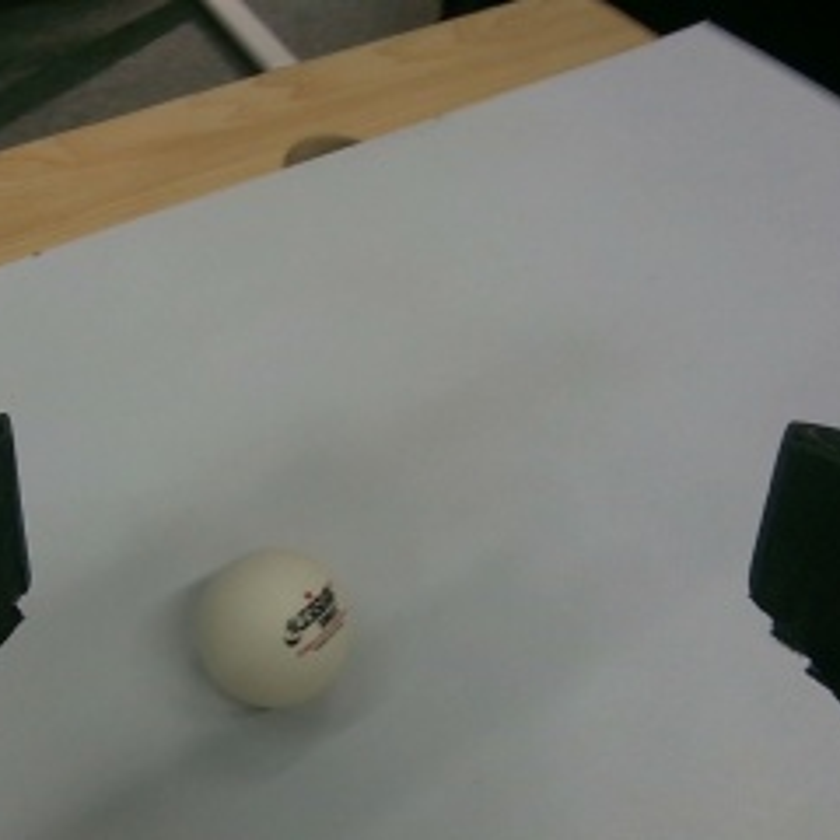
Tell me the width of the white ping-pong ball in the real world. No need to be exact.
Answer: roughly 4 cm
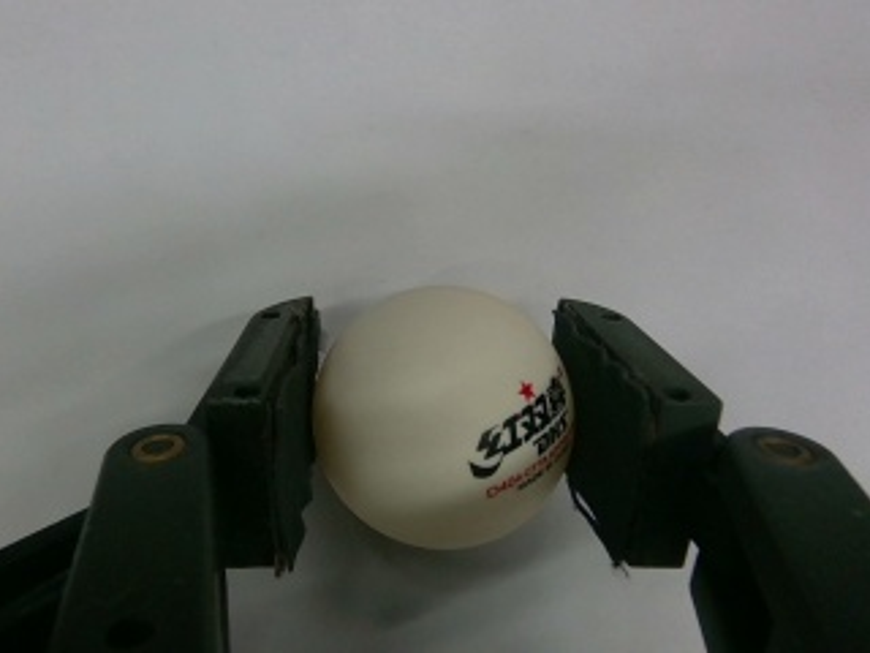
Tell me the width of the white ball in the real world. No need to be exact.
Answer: roughly 4 cm
